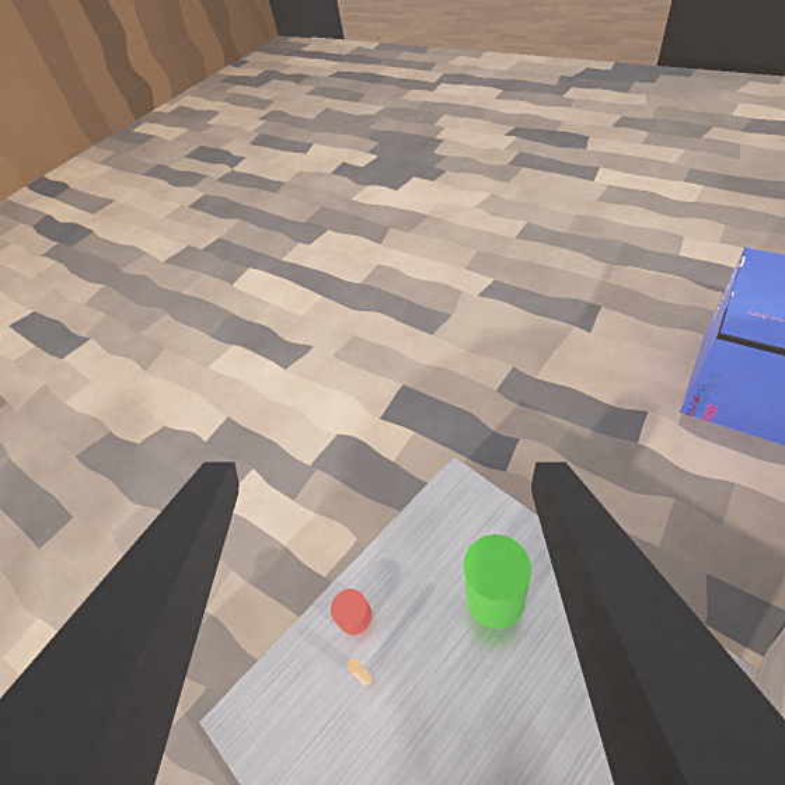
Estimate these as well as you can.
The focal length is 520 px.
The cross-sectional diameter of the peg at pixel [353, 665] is 0.5 cm.
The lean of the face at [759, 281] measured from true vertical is 90 degrees.
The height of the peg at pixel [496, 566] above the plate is 4.5 cm.
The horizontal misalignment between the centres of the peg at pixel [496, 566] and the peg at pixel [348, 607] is 7.1 cm.
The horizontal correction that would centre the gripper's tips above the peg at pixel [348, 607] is 4.5 cm.
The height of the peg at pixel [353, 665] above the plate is 2.9 cm.
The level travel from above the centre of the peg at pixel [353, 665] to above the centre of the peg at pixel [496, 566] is 7.3 cm.
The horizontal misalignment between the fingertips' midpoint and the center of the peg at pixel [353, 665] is 3.7 cm.
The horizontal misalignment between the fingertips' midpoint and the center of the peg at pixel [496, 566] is 3.7 cm.
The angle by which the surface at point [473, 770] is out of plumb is 90 degrees.
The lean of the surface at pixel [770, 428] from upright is 0 degrees.
